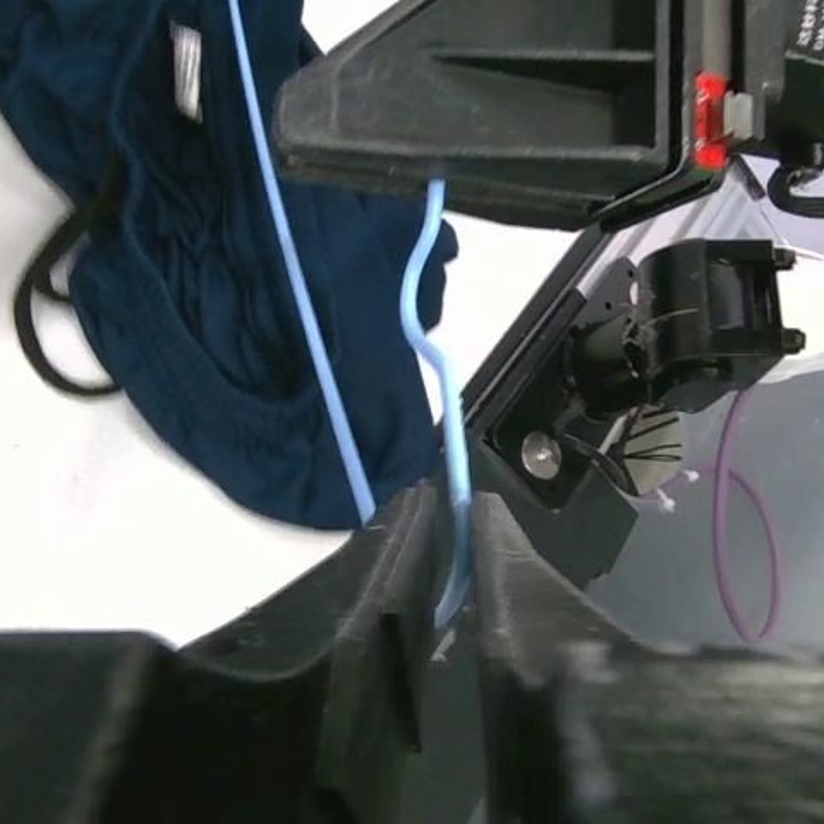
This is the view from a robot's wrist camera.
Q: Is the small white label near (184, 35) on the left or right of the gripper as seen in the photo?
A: Left.
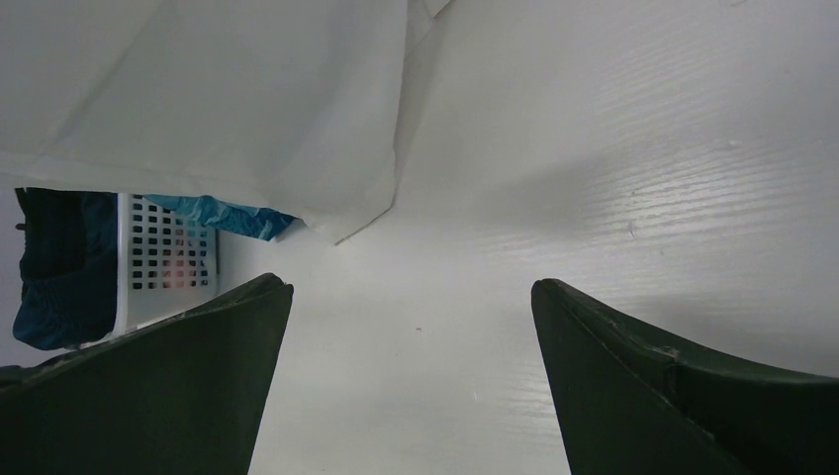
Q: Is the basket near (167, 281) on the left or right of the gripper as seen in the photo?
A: Left.
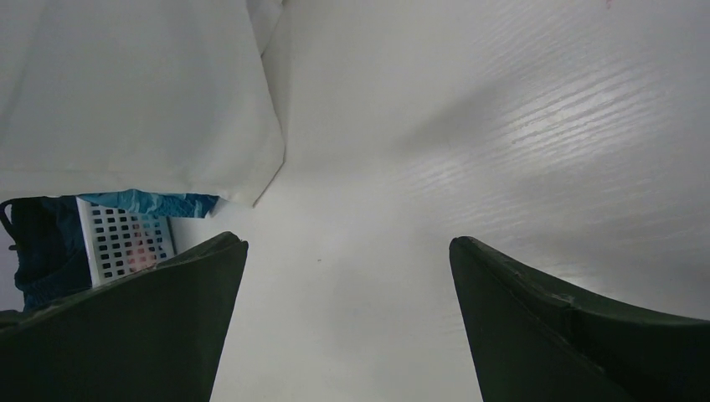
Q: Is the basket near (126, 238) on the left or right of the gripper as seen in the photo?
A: Left.
